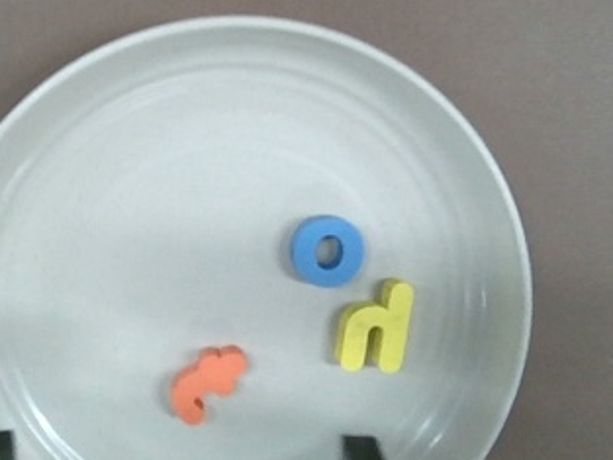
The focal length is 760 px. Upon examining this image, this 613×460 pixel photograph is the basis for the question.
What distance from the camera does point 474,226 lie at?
0.265m

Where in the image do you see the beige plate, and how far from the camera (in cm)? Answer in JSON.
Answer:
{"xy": [91, 190], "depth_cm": 24.8}

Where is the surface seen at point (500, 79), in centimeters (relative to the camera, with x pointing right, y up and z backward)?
(6.8, 5.4, -27.4)

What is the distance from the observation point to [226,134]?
0.253m

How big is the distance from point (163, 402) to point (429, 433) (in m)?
0.096

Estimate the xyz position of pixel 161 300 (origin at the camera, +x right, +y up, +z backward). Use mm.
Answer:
(-51, -24, -262)

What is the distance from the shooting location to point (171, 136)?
250 millimetres

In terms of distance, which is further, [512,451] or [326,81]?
[512,451]

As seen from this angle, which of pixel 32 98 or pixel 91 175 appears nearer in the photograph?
pixel 32 98

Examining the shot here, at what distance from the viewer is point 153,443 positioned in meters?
0.274

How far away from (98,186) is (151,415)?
85 millimetres

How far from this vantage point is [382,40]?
0.264m

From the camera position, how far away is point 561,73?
277 mm

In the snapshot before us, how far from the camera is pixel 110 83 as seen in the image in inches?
9.17

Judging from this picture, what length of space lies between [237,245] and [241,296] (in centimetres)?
1.8

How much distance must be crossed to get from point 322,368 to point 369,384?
0.061 feet

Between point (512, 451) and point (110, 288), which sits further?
point (512, 451)

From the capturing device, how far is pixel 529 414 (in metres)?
0.302
